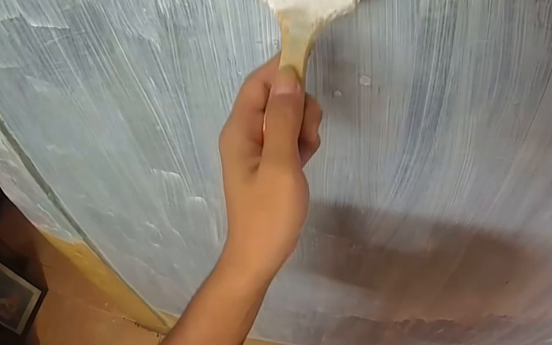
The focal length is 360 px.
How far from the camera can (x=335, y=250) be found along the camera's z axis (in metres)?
0.59

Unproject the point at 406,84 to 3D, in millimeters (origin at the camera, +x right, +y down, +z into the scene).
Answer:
(126, -84, 317)

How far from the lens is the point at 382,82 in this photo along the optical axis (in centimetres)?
32.1

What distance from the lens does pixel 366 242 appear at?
0.54 meters

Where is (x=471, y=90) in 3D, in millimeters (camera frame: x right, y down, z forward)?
(189, -80, 298)

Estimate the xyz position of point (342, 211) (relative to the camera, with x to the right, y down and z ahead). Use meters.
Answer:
(0.095, 0.053, 0.492)

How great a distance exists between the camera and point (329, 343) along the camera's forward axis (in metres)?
1.01

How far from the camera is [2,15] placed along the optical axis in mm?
318

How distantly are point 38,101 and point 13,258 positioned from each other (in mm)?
1620

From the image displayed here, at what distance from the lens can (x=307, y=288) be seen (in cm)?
73.6

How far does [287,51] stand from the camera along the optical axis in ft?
0.74

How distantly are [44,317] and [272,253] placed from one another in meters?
1.97

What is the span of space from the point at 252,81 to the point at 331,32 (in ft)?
0.36

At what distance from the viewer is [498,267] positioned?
506 mm

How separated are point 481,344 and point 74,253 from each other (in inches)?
48.81

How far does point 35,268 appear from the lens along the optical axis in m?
1.62

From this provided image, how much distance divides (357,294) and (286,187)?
0.59 meters
